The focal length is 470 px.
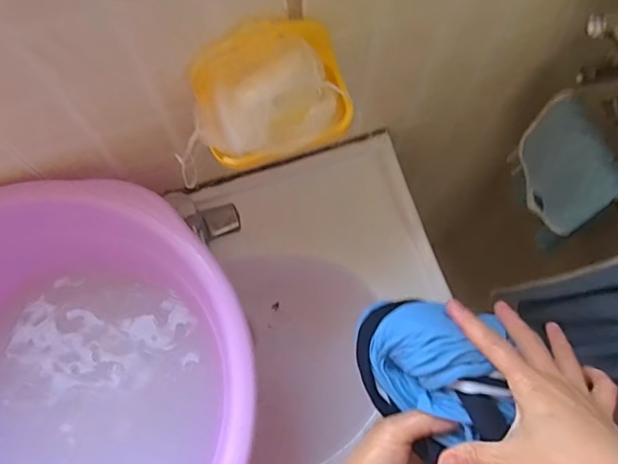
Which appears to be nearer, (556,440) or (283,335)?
(556,440)

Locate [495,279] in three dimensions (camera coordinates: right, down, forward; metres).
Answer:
(0.403, 0.102, 1.058)

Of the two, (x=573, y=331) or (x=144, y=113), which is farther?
(x=573, y=331)

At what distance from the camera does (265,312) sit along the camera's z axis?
2.354 ft

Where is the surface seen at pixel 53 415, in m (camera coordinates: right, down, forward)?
(-0.294, 0.210, 0.532)

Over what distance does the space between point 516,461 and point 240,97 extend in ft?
1.138

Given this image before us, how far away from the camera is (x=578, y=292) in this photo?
64.9 centimetres

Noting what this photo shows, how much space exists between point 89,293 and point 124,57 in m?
0.285

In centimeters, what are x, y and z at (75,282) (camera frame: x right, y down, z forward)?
(-27.5, 5.9, 54.4)

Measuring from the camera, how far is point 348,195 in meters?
0.679

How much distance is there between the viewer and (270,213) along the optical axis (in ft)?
2.234

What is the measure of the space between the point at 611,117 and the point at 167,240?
0.560m

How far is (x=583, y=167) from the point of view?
579 millimetres

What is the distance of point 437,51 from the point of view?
528mm

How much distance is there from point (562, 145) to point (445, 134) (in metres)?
0.165

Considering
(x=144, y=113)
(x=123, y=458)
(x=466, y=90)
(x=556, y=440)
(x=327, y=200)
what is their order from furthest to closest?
(x=327, y=200) > (x=466, y=90) > (x=123, y=458) > (x=144, y=113) > (x=556, y=440)

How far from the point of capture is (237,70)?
0.428m

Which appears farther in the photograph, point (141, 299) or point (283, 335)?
point (283, 335)

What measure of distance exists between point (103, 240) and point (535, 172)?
56.3 centimetres

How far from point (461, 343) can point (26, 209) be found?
17.81 inches

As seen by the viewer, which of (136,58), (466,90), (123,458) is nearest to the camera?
(136,58)

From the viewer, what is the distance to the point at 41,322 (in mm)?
539

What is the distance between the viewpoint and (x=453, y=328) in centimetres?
38.9
